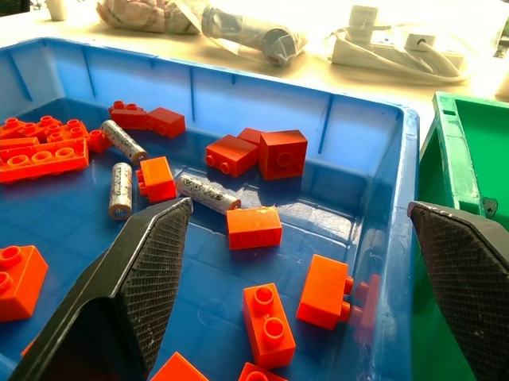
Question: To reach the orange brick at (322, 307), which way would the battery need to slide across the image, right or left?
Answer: Right.

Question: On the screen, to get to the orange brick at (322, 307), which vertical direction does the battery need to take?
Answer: Down.

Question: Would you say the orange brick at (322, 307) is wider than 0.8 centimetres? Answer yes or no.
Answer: Yes.

